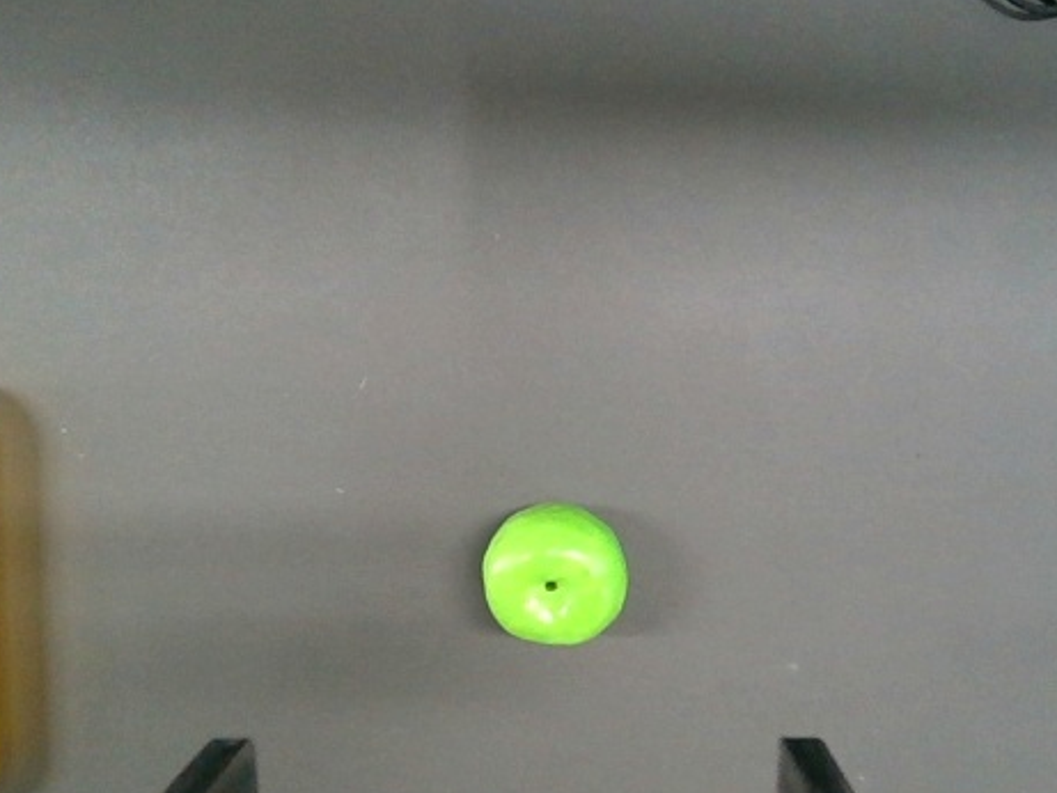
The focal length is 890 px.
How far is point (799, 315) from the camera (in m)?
0.508
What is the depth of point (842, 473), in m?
0.522
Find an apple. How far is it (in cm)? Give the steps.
Position in the image: (556, 574)
Opposite edges: (482, 566), (626, 581)
Apparent size = sqrt((626 - 482)^2 + (581 - 566)^2) = 145 px
Physical size ≈ 7.7 cm
Depth = focal length * physical size / apparent size = 890 * 7.7 / 145 = 47.3 cm
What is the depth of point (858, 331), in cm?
50.9
